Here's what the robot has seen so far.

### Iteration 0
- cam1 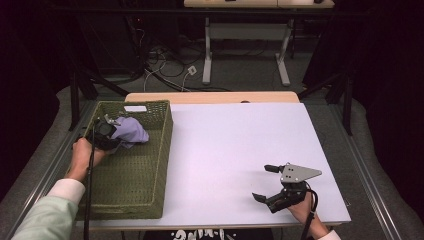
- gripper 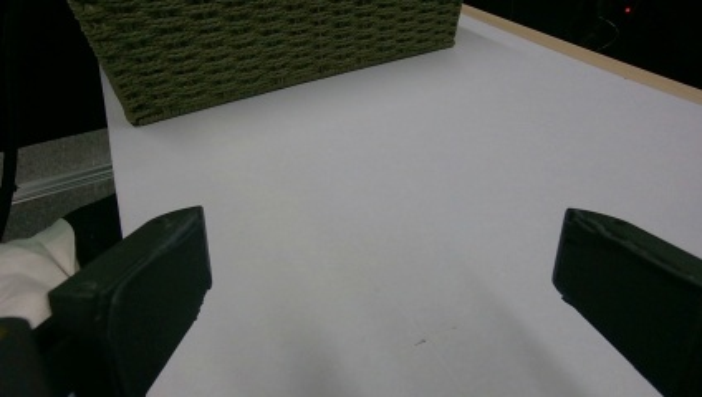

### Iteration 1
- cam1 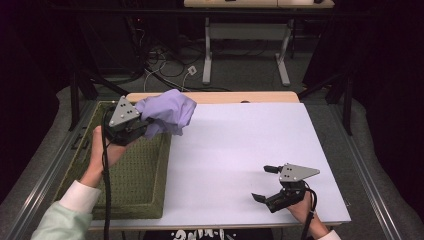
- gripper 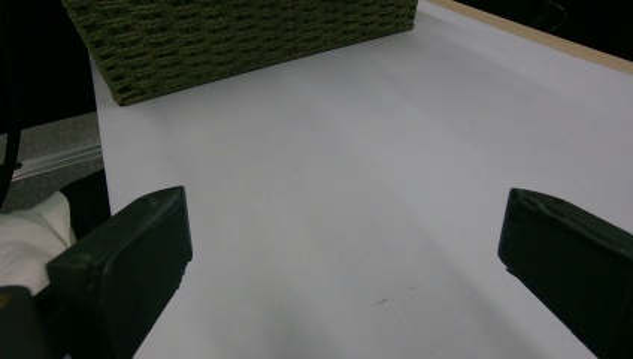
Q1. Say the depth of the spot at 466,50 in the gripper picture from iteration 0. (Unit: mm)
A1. 445mm

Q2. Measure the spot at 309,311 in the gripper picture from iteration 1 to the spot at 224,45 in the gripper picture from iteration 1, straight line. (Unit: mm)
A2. 273mm

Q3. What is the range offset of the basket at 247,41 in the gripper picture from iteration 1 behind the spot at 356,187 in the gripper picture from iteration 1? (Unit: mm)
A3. 106mm

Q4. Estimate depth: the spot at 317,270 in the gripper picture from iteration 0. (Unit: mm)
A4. 204mm

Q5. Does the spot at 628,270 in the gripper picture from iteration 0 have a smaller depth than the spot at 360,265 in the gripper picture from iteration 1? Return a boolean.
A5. true

